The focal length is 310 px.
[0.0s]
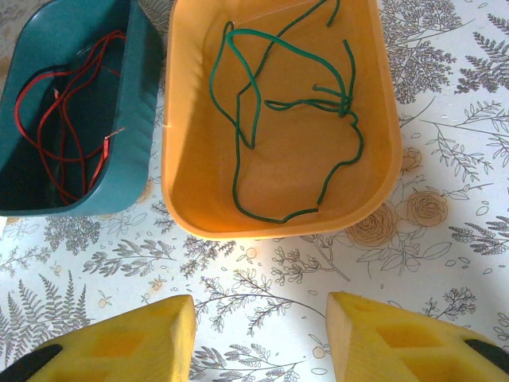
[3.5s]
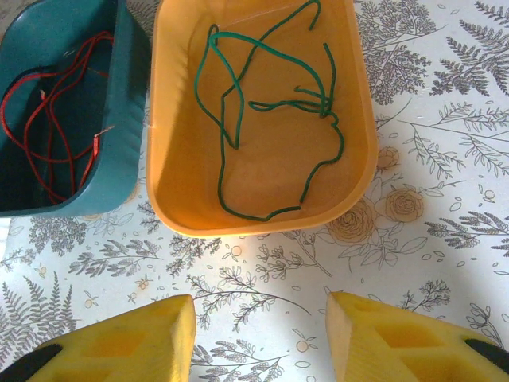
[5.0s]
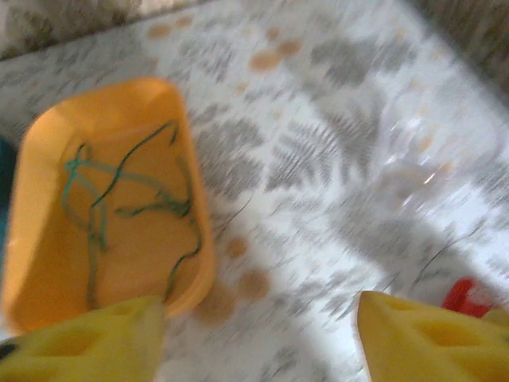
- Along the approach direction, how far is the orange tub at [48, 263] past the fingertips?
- 15.4 cm in the pointing direction.
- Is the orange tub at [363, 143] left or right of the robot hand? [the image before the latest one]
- Easy: right.
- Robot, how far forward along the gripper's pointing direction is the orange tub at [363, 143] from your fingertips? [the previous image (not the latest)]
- Roughly 12.1 cm ahead of the tips.
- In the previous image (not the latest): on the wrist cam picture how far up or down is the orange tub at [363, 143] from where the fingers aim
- The orange tub at [363, 143] is 1.5 cm up.
